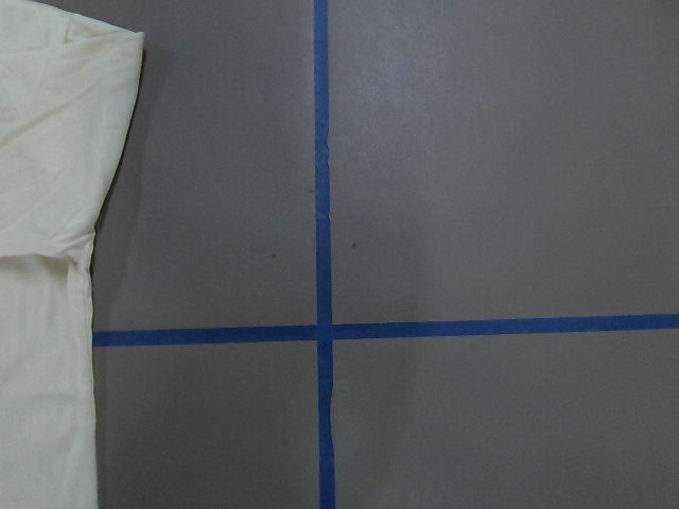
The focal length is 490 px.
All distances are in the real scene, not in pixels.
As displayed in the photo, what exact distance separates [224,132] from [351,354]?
0.176 m

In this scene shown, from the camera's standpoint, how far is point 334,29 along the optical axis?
354 mm

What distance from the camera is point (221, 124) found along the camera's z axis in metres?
0.341

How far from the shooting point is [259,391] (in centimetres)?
31.7

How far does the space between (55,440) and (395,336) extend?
0.731 feet

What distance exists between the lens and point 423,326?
325mm

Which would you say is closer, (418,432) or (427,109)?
(418,432)

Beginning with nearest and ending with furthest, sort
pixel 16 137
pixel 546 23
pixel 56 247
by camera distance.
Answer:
pixel 56 247, pixel 16 137, pixel 546 23

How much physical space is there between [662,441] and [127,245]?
1.232 feet

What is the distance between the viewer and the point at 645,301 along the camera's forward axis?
1.088 feet

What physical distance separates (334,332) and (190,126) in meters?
0.173

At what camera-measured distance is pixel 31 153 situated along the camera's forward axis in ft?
1.070

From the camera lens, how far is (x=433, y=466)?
31.3 cm

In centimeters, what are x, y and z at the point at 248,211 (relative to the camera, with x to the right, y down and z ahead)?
(-6.3, -2.8, 33.3)

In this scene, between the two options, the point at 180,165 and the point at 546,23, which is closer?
the point at 180,165

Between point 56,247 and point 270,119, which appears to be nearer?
point 56,247

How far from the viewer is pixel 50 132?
32.8 cm

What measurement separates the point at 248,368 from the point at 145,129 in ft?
0.584

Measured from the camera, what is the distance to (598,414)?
321 mm

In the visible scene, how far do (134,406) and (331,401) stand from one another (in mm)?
126

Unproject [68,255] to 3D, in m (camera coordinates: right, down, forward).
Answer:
(-0.170, 0.001, 0.307)

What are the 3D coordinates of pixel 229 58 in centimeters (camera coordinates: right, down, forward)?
(-7.9, -13.8, 34.8)

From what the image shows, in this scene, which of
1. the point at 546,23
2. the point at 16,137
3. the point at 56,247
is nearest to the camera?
the point at 56,247
